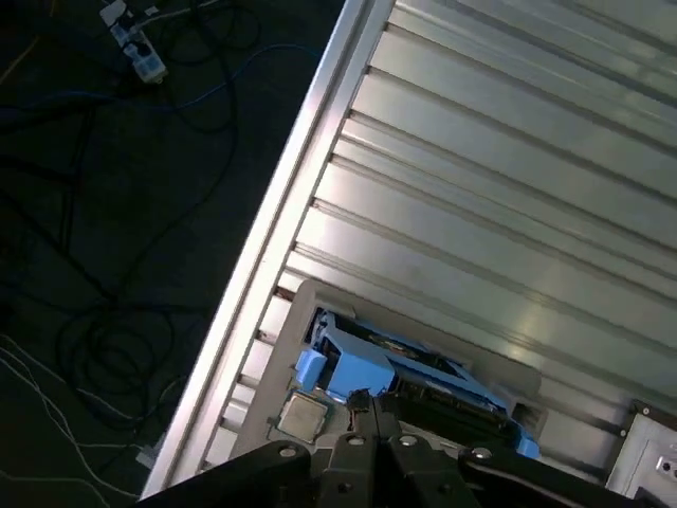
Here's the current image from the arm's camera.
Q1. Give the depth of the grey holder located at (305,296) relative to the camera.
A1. Around 34.2 cm

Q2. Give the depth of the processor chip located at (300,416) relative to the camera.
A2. Around 32.9 cm

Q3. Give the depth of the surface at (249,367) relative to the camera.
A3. Around 34.7 cm

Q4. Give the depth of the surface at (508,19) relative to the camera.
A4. Around 35.1 cm

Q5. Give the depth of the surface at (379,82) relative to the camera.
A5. Around 34.8 cm

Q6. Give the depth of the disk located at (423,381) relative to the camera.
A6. Around 20.3 cm

